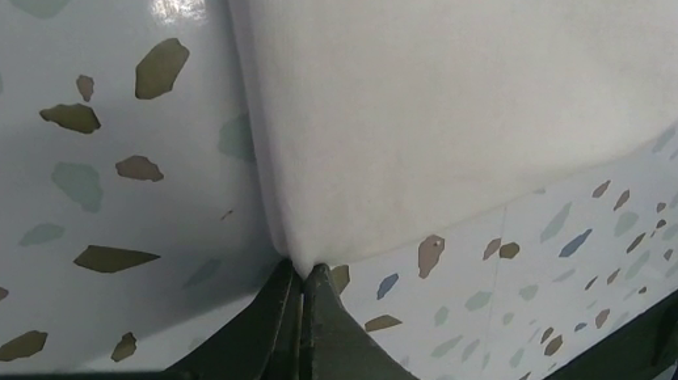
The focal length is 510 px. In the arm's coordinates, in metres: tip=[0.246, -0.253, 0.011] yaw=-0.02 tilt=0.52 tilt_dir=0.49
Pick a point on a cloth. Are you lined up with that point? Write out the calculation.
Cloth: pixel (462, 37)
Going straight down, the gripper lands at: (298, 262)
Gap right in the picture ≈ 0.046 m
Gap up in the picture ≈ 0.063 m
Picture right, in the arm's axes = (cos(yaw), sin(yaw)) = (cos(-0.02), sin(-0.02)) = (1.000, -0.020)
Picture up, in the arm's axes = (-sin(yaw), cos(yaw)) = (0.020, 1.000)
Move = gap right × picture right + gap up × picture up = 0.046 × (1.000, -0.020) + 0.063 × (0.020, 1.000) = (0.047, 0.062) m
Goal = tip + move = (0.246, -0.253) + (0.047, 0.062) = (0.293, -0.191) m
Length of the move = √(0.047² + 0.062²) = 0.078 m
Lined up (within 0.02 m)? 0.078 ≥ 0.02, so no
